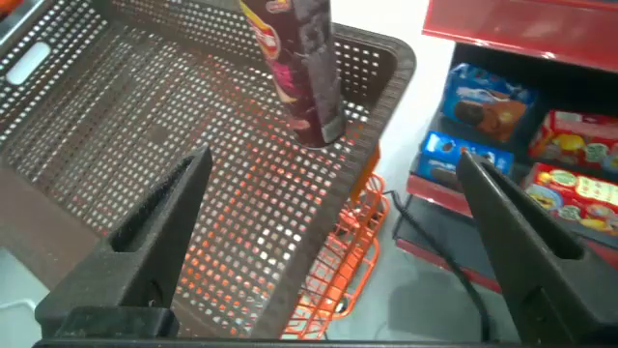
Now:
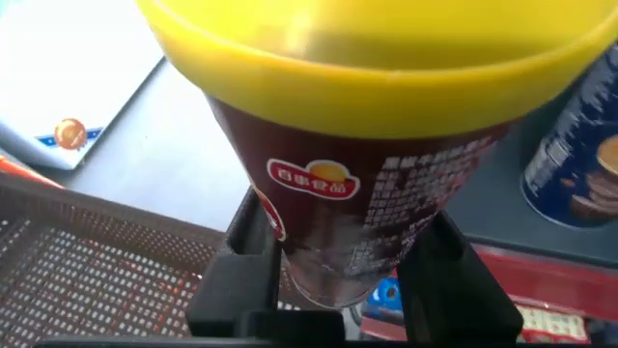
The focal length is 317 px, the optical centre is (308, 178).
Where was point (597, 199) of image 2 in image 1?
out of view
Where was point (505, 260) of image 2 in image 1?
out of view
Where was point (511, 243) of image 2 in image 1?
out of view
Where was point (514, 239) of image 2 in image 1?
out of view
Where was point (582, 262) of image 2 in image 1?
out of view
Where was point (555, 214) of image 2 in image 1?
out of view
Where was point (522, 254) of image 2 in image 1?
out of view
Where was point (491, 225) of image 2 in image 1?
out of view
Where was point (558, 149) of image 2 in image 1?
out of view
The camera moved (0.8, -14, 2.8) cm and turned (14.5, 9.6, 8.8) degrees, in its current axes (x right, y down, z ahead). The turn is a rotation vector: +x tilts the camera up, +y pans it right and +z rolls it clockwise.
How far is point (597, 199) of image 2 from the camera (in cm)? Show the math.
Same point in image 1: out of view, so can't triangulate
Estimated depth ≈ 20.5 cm
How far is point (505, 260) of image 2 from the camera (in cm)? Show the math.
Same point in image 1: out of view, so can't triangulate
Estimated depth ≈ 23.2 cm
